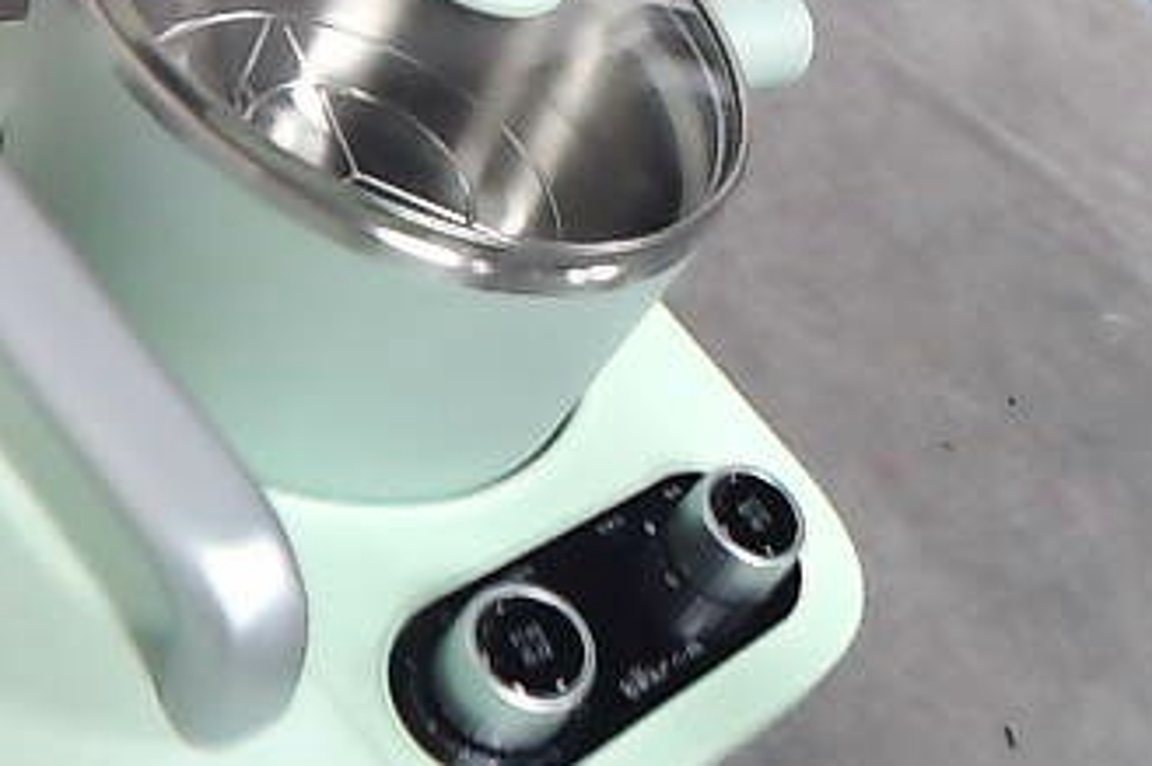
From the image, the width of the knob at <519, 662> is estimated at 3.3 cm.
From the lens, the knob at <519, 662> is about 35.0 cm away.
